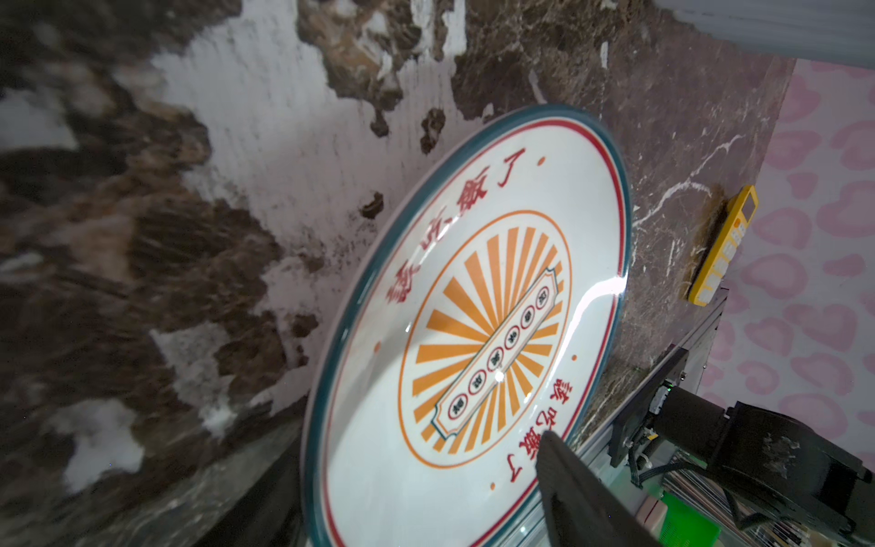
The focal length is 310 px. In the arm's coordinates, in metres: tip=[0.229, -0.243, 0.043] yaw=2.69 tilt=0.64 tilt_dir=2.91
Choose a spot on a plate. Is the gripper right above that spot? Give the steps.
Plate: pixel (469, 346)
Going straight down, the gripper lands at: (385, 404)
Gap right in the picture ~ 0.045 m
Gap up in the picture ~ 0.004 m
Picture right, in the arm's axes = (cos(yaw), sin(yaw)) = (cos(2.69), sin(2.69)) = (-0.900, 0.436)
Picture up, in the arm's axes = (-sin(yaw), cos(yaw)) = (-0.436, -0.900)
Move = gap right * picture right + gap up * picture up = 0.045 * (-0.900, 0.436) + 0.004 * (-0.436, -0.900) = (-0.042, 0.016) m
New position = tip + move = (0.229, -0.243) + (-0.042, 0.016) = (0.187, -0.227) m
Length of the move = sqrt((-0.042)**2 + 0.016**2) = 0.045 m
Lined up (within 0.02 m)? 0.045 >= 0.02, so no
